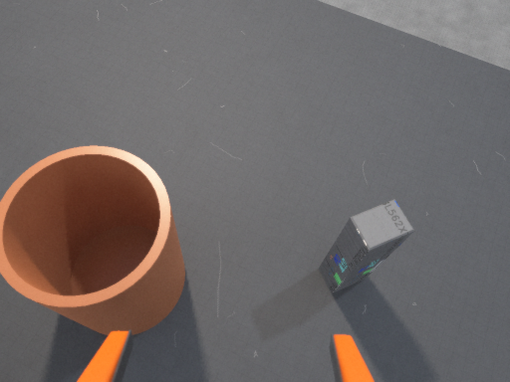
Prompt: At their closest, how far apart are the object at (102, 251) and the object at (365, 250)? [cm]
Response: 8.6

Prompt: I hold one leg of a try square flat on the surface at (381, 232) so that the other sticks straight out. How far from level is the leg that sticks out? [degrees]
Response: 90

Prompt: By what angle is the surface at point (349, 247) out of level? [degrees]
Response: 90

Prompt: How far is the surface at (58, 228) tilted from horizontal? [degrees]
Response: 89

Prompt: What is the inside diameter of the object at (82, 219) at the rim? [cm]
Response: 6.9

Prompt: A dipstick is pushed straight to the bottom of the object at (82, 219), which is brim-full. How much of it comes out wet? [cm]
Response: 8.9

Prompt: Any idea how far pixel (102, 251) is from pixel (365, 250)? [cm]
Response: 16.8

